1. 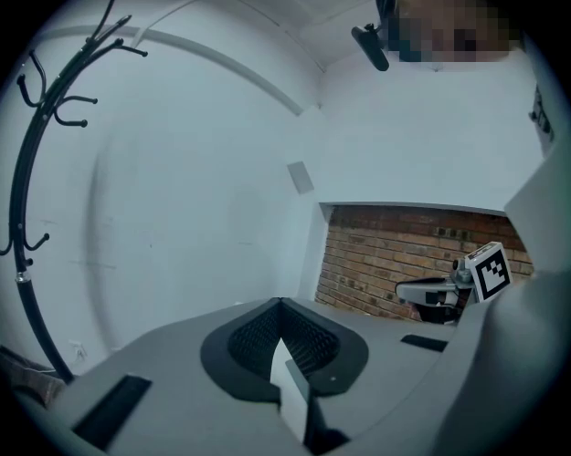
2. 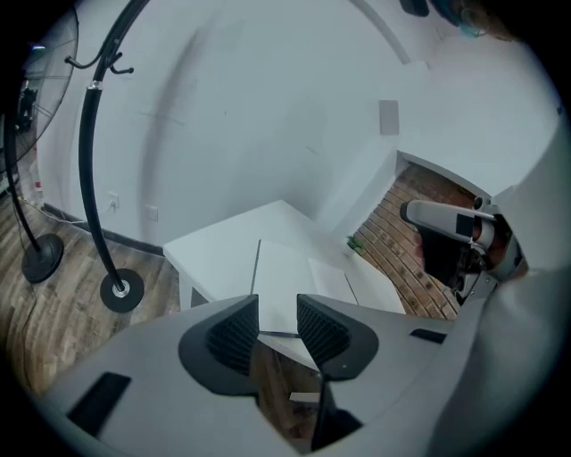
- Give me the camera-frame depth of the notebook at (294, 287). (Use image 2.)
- Maybe 26.4 cm.
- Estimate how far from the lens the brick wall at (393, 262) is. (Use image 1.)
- About 67.5 cm.
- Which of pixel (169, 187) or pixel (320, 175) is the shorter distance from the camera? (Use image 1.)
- That's pixel (169, 187).
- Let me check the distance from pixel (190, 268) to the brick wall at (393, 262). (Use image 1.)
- They're about 110.5 cm apart.
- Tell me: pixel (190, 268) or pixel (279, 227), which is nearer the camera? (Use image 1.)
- Looks like pixel (190, 268).
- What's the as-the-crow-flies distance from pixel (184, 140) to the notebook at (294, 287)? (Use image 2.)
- It's about 74.8 cm.
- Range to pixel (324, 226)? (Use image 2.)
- I'd say 95.8 cm.
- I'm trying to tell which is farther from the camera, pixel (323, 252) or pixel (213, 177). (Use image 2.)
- It's pixel (213, 177).
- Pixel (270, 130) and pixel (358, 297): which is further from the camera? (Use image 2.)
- It would be pixel (270, 130).
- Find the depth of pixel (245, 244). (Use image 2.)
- The depth is 29.8 cm.
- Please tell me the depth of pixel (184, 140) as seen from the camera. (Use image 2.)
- Looks like 47.9 cm.
